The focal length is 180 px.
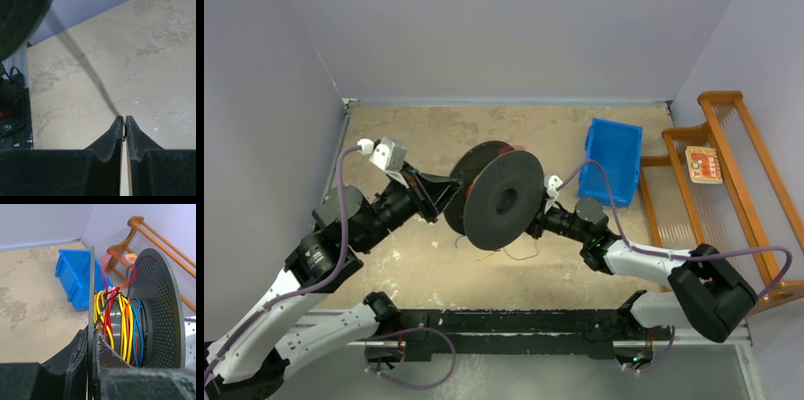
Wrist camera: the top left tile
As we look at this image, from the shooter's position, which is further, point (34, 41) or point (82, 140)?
point (34, 41)

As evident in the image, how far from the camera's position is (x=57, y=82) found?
476mm

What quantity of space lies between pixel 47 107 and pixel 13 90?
95mm

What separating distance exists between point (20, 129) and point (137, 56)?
31.3 centimetres

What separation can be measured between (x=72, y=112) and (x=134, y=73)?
0.162 meters

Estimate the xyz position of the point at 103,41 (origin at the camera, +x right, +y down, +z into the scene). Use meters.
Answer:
(0.018, -0.162, 0.514)

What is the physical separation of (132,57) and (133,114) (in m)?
0.166

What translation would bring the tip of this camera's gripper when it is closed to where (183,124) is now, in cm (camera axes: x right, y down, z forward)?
(12.4, 2.7, 13.7)

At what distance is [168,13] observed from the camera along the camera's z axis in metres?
0.486

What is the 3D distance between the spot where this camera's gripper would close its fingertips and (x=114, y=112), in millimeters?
207

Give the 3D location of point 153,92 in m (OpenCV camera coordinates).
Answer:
(0.112, -0.010, 0.346)

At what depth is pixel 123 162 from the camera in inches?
3.82

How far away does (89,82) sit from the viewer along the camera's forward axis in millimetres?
433

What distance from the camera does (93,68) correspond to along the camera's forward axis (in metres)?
0.459

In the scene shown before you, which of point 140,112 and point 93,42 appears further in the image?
point 93,42

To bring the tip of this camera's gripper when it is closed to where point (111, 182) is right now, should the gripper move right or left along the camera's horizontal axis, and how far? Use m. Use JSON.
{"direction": "left", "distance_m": 0.018}

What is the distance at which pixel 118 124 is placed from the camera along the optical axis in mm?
118

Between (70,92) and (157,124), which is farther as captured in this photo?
(70,92)

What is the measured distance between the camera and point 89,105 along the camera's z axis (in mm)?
390

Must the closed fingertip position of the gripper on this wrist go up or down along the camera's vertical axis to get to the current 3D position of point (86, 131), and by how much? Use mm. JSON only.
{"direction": "down", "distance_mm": 48}

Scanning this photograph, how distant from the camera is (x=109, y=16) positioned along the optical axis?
588mm

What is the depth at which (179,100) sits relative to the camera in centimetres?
31.4

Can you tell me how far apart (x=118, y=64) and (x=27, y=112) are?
0.242 m

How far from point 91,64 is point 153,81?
179 millimetres

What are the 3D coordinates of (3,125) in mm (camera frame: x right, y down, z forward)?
(-207, 62, 429)

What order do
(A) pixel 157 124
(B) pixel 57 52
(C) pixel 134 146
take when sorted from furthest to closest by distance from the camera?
(B) pixel 57 52 > (A) pixel 157 124 > (C) pixel 134 146

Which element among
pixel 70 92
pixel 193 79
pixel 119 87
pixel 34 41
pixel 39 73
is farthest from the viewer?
pixel 34 41
